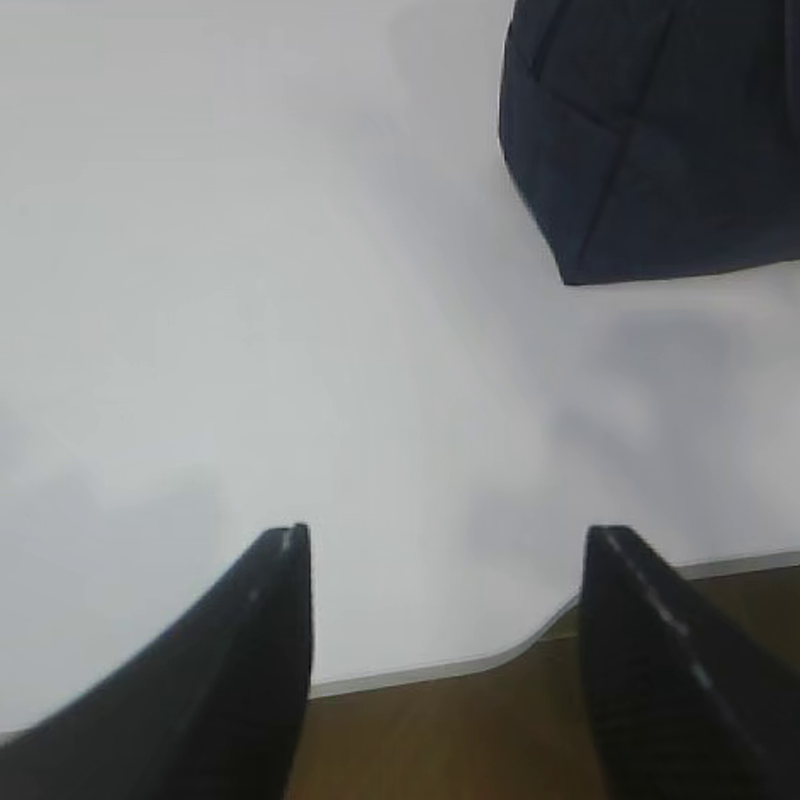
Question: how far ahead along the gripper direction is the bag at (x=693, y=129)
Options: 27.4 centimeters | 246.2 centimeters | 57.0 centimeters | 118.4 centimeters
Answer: 27.4 centimeters

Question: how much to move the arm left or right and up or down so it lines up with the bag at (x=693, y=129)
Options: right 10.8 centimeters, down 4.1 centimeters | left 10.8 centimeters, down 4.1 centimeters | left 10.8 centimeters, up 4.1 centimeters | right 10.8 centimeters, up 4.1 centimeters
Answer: right 10.8 centimeters, up 4.1 centimeters

